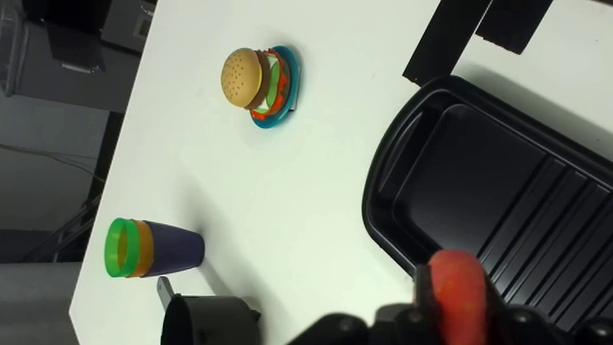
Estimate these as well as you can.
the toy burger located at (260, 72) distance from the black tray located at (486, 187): 11.9 inches
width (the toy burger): 3.5 inches
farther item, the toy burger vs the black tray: the toy burger
